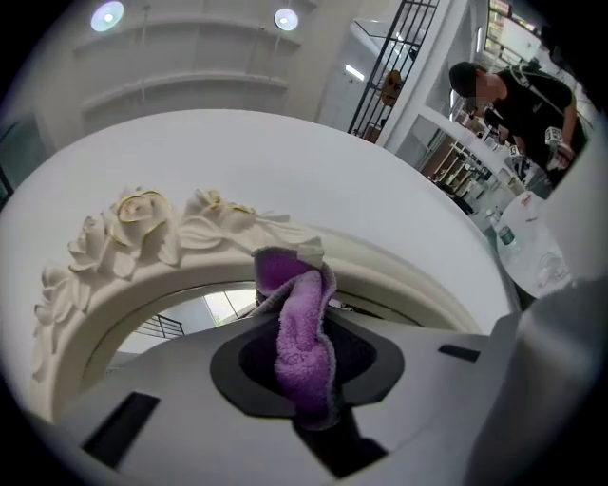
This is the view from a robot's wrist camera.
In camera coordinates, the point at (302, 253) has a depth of 10.2 cm.
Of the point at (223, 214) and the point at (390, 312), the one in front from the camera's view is the point at (223, 214).
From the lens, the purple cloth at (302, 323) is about 7.8 cm away.
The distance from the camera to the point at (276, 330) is 7.8 cm.
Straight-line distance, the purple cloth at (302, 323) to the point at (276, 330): 1.7 cm.
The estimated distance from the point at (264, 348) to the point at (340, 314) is 5.3 cm.
